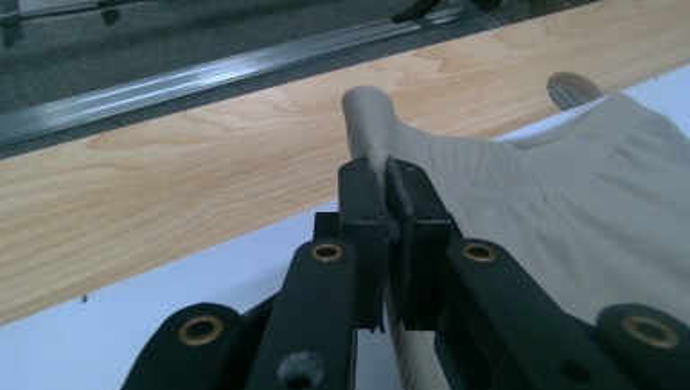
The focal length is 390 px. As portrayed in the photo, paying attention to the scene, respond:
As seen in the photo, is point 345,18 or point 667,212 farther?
point 345,18

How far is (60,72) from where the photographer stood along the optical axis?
104.1cm

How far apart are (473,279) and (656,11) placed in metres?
0.462

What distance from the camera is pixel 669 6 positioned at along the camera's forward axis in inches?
15.20

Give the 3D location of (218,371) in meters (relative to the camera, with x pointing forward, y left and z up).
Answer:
(0.052, 0.017, -0.023)

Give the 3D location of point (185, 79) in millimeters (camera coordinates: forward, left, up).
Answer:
(1072, 444, 322)

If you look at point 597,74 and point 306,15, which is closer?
point 597,74

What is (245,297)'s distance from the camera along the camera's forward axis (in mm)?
182

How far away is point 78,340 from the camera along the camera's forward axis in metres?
0.163

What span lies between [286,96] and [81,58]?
111.9 centimetres

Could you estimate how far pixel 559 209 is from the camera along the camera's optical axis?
22.9 centimetres

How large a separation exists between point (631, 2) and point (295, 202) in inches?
15.56

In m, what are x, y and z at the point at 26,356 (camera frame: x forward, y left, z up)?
(0.157, 0.131, -0.066)

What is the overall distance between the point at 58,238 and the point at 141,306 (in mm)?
70

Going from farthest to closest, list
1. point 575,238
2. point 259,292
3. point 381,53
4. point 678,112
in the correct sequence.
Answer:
point 381,53 > point 678,112 > point 575,238 > point 259,292

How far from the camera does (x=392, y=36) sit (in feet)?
4.209

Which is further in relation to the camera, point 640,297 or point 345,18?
point 345,18

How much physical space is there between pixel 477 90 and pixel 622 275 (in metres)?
0.156

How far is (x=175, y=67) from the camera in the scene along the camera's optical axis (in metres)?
1.107

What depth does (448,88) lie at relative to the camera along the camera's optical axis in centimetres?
29.1

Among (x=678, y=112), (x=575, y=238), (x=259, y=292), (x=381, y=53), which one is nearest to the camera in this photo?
(x=259, y=292)

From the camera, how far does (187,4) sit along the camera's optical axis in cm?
122.6

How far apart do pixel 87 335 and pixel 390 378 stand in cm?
13.3
